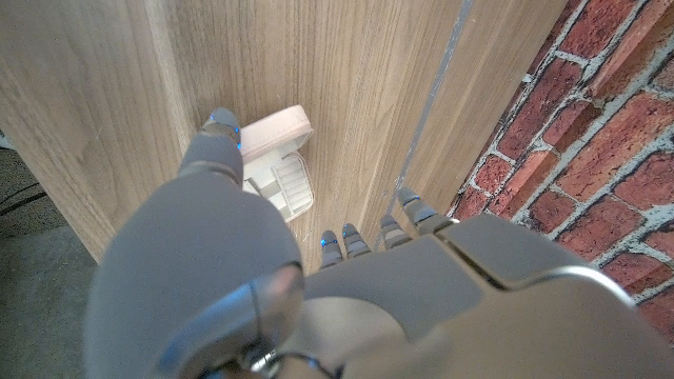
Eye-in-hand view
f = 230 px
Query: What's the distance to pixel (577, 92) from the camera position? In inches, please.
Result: Looks like 16.8 in.
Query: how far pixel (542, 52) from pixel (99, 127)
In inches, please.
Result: Straight line: 26.9 in.
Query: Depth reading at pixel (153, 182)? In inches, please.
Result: Approximately 9.4 in.
